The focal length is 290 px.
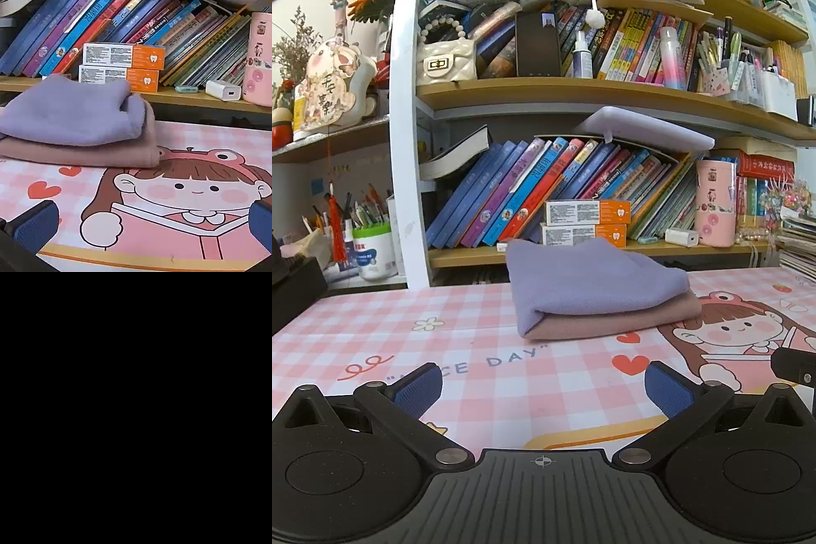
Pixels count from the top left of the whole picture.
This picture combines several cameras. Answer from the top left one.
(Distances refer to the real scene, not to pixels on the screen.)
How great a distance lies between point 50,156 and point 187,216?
0.542ft

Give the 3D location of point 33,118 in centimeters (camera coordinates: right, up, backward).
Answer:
(-11.9, 2.0, -32.7)

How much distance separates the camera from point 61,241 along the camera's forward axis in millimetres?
213

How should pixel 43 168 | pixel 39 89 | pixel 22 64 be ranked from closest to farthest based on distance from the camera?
pixel 43 168 → pixel 39 89 → pixel 22 64

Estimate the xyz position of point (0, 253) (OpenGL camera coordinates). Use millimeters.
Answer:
(-35, -30, -66)

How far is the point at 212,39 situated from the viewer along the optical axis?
0.531m

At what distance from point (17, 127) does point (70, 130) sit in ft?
0.206

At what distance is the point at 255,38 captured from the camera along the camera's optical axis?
460 millimetres

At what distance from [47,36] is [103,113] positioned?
1.033 feet

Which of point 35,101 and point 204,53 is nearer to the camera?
point 35,101

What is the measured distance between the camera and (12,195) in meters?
0.264

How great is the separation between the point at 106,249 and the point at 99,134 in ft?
0.423

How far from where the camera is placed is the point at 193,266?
0.637ft

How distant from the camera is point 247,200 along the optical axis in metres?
0.277

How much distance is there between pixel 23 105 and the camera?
363 mm

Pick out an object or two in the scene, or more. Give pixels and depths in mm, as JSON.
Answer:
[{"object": "dusty pink cloth", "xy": [91, 152], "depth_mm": 320}, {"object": "pink cup", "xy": [267, 59], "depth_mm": 454}, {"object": "lavender cloth", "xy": [68, 114], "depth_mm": 349}]

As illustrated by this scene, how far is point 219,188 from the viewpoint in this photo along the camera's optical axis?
299 millimetres

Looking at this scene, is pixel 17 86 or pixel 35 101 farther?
pixel 17 86
